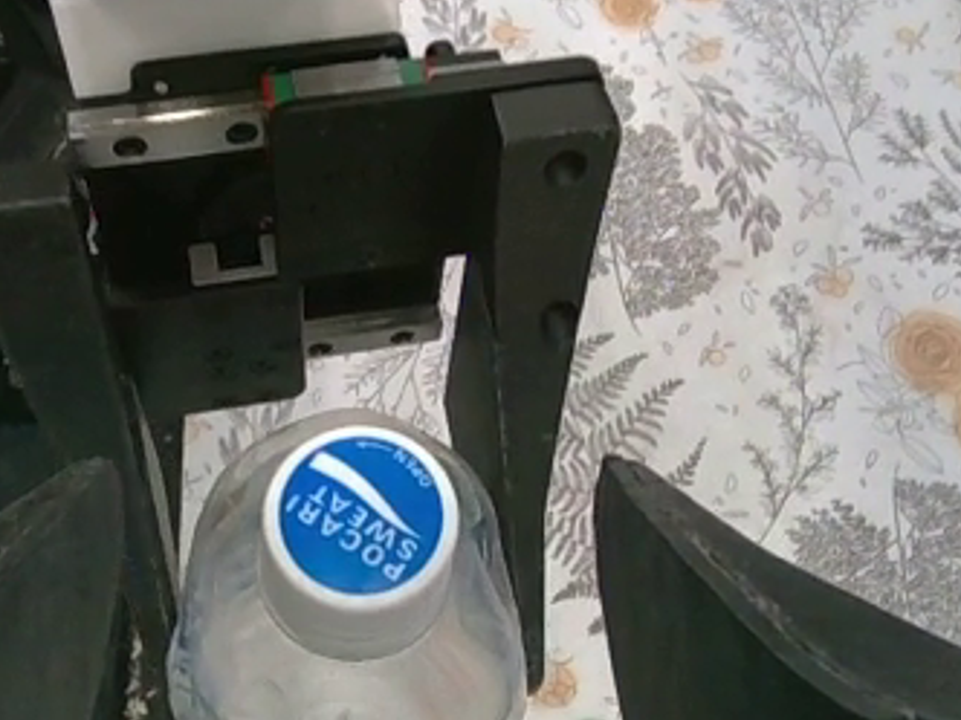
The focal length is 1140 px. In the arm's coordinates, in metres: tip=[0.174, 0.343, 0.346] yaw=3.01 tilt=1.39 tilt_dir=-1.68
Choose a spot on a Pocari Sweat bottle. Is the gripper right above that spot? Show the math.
Pocari Sweat bottle: at (345, 660)
Going straight down, the gripper lands at: (374, 534)
Error right in the image ≈ -0.008 m
Error up in the image ≈ -0.011 m
Image right, in the arm's axes = (cos(yaw), sin(yaw)) = (cos(3.01), sin(3.01)) = (-0.991, 0.131)
Image up, in the arm's axes = (-sin(yaw), cos(yaw)) = (-0.131, -0.991)
Move = error right * image right + error up * image up = -0.008 * (-0.991, 0.131) + (-0.011) * (-0.131, -0.991) = (0.009, 0.010) m
Goal = tip + move = (0.174, 0.343) + (0.009, 0.010) = (0.183, 0.353) m
Distance to move = sqrt(0.009^2 + 0.010^2) = 0.013 m
Lined up (within 0.02 m)? 0.013 < 0.02, so yes
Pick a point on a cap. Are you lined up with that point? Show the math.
Cap: at (357, 501)
Going straight down, the gripper lands at: (374, 534)
Error right in the image ≈ -0.003 m
Error up in the image ≈ 0.006 m
Image right, in the arm's axes = (cos(yaw), sin(yaw)) = (cos(3.01), sin(3.01)) = (-0.991, 0.131)
Image up, in the arm's axes = (-sin(yaw), cos(yaw)) = (-0.131, -0.991)
Move = error right * image right + error up * image up = -0.003 * (-0.991, 0.131) + 0.006 * (-0.131, -0.991) = (0.002, -0.006) m
Goal = tip + move = (0.174, 0.343) + (0.002, -0.006) = (0.176, 0.337) m
Distance to move = sqrt(0.002^2 + (-0.006)^2) = 0.006 m
Lined up (within 0.02 m)? 0.006 < 0.02, so yes
